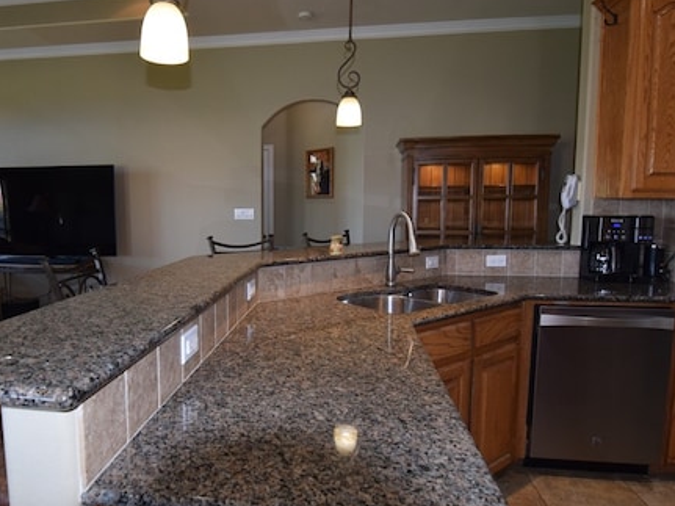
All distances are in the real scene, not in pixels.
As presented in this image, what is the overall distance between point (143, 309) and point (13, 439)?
465 millimetres

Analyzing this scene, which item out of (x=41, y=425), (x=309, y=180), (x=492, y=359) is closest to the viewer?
(x=41, y=425)

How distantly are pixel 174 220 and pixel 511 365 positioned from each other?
352cm

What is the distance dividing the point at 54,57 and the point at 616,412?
5468mm

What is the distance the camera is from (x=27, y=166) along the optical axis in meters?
4.63

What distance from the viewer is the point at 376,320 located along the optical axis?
181 centimetres

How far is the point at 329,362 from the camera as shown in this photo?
1301mm

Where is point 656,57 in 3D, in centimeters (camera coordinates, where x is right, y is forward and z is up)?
(155, 260, 97)

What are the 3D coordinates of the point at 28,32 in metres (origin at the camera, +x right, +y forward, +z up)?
(-2.75, 3.95, 1.97)

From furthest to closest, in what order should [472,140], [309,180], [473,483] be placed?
[309,180] > [472,140] > [473,483]

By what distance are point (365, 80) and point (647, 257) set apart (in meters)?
2.78

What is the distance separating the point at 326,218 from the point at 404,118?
5.58ft

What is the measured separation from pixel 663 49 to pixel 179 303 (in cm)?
268

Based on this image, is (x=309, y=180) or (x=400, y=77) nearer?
(x=400, y=77)

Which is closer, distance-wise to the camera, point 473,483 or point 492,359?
point 473,483

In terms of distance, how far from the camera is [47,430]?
635 mm

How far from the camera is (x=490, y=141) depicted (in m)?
4.15

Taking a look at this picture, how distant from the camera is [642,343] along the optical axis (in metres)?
2.42

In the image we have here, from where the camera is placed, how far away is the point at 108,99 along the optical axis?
15.2ft

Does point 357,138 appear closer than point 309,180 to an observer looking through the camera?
Yes

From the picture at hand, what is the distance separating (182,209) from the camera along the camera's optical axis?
4.74 m

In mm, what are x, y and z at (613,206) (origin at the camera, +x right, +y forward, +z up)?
(1551, 2996, 270)

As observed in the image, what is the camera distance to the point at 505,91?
4.59m
